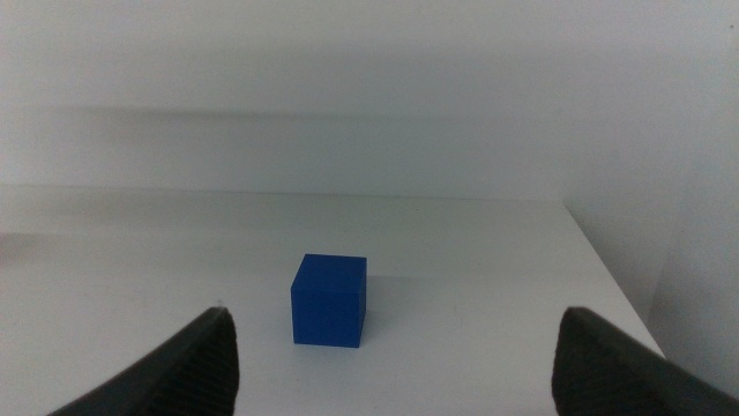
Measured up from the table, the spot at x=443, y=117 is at 10.3cm.
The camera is 26.1cm above the table.
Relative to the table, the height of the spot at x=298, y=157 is 4.9cm.
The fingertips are 18.2cm off the table.
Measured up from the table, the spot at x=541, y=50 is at 18.1cm.
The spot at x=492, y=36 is 19.5cm above the table.
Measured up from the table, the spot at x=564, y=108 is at 11.7cm.
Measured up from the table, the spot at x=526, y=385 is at 0.0cm.
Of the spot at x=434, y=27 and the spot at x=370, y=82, the spot at x=434, y=27 is higher.
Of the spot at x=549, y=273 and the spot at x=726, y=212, the spot at x=549, y=273 is lower.
